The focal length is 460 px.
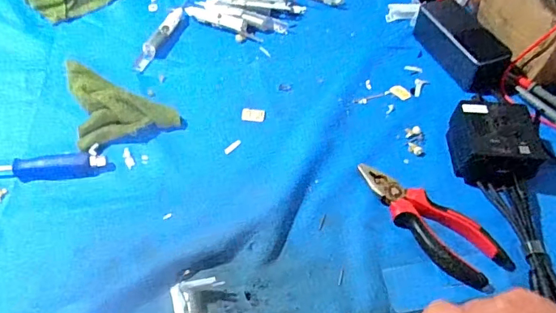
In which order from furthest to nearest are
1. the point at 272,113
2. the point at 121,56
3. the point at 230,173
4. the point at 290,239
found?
the point at 121,56
the point at 272,113
the point at 230,173
the point at 290,239

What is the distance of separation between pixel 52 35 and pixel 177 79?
191mm

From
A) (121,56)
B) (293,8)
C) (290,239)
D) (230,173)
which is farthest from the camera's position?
(293,8)

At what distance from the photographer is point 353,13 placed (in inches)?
26.74

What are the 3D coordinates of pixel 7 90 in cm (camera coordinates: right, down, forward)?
(-32.2, -7.9, 55.3)

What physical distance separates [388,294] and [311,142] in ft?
0.606

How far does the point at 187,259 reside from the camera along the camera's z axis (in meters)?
0.413

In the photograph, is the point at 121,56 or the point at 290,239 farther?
the point at 121,56

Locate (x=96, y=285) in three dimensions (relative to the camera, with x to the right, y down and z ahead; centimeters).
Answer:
(-15.9, 11.3, 40.5)

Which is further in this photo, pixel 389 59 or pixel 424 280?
pixel 389 59

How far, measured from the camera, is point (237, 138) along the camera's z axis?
521 millimetres

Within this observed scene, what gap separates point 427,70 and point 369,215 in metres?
0.240

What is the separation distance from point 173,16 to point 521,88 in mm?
460

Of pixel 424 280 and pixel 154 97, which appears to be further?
pixel 154 97

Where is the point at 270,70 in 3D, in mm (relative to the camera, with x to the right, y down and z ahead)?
(-10, -111, 596)

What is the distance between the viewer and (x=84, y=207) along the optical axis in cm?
46.0

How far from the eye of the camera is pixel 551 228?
458 mm

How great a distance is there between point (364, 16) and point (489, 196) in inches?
13.01

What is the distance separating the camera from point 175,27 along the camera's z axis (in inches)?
24.63

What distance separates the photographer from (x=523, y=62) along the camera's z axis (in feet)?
1.871

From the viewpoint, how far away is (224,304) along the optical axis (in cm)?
39.3

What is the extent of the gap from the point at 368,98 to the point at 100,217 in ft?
1.090

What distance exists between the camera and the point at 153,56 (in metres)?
0.599
